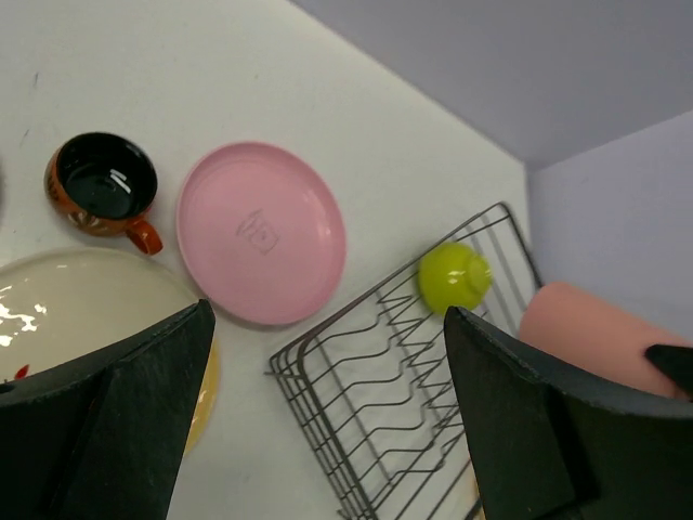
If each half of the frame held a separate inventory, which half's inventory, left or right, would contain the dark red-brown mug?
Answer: left
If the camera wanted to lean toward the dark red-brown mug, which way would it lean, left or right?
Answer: left
